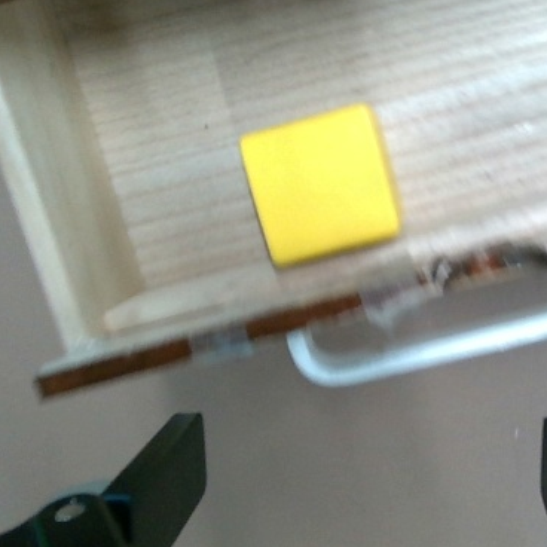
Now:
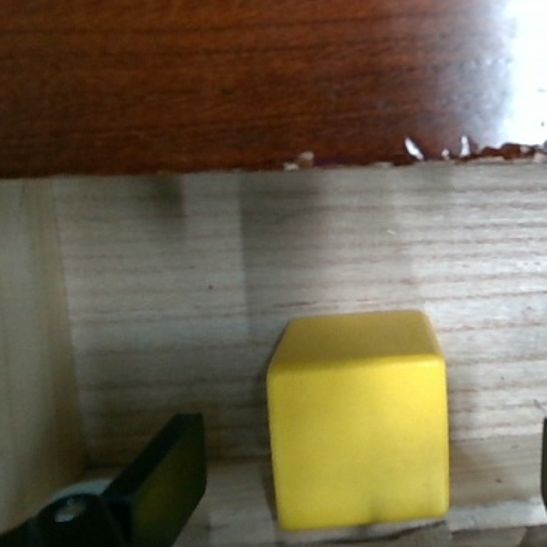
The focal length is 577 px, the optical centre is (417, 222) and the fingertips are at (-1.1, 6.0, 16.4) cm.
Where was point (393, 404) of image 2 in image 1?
[335, 149]
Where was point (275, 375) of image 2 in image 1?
[246, 143]
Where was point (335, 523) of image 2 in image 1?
[314, 250]
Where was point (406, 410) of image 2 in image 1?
[347, 152]
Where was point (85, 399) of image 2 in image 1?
[132, 234]
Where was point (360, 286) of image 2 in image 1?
[320, 102]
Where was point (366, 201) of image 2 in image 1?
[309, 32]
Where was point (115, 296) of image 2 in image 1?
[138, 148]
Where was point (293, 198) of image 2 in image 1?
[253, 42]
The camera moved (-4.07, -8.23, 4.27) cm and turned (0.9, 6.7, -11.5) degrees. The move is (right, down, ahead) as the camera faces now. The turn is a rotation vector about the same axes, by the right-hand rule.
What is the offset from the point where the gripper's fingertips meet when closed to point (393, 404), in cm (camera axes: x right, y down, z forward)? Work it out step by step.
Match in image 1: (335, 149)
Lens distortion: small
Corrected for the turn = (335, 149) rotated by (-0.9, -6.7, 11.5) degrees = (281, 135)
Parallax in y = 135 - 404 = -269 px
Pixels from centre = 135 - 222 = -87 px
Depth = (focal length × move down - pixels from centre × move ahead) / parallax = (577 × (-8.23) - (-87) × 4.27) / (-269) = (-4748.71 - (-371.49)) / (-269) = -4377.22 / (-269) = 16.3 cm
Right of the camera = (x - centre x) × depth / focal length = (393 - 417) × 16.3 / 577 = -0.7 cm
Down from the camera = (y - centre y) × depth / focal length = (404 - 222) × 16.3 / 577 = 5.1 cm
Offset = (right, down, depth) - fingertips = (-0.7, 5.1, 16.3) - (-1.1, 6.0, 16.4) = (0.4, -0.9, -0.1) cm
Would closing now pinch that exact spot? yes
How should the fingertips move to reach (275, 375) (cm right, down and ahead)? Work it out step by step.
Match in image 1: (246, 143)
Lens distortion: small
Corrected for the turn = (246, 143) rotated by (-0.9, -6.7, 11.5) degrees = (190, 108)
Parallax in y = 108 - 375 = -267 px
Pixels from centre = 108 - 222 = -114 px
Depth = (focal length × move down - pixels from centre × move ahead) / parallax = (577 × (-8.23) - (-114) × 4.27) / (-267) = (-4748.71 - (-486.78)) / (-267) = -4261.93 / (-267) = 16.0 cm
Right of the camera = (x - centre x) × depth / focal length = (275 - 417) × 16.0 / 577 = -3.9 cm
Down from the camera = (y - centre y) × depth / focal length = (375 - 222) × 16.0 / 577 = 4.2 cm
Offset = (right, down, depth) - fingertips = (-3.9, 4.2, 16.0) - (-1.1, 6.0, 16.4) = (-2.8, -1.8, -0.4) cm
Would closing now pinch that exact spot? maybe
